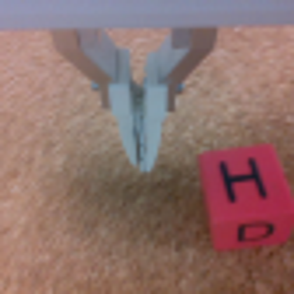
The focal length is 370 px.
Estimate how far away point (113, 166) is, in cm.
21.7
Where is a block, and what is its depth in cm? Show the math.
Location: (250, 201)
Opposite edges: (240, 147), (254, 248)
Size in the image = √((254 − 240)² + (248 − 147)²) = 102 px
True size ≈ 4.7 cm
Distance from the camera = focal length × true size / size in the image = 370 × 4.7 / 102 = 17.0 cm
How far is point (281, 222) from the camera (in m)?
0.158
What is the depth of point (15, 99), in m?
0.262
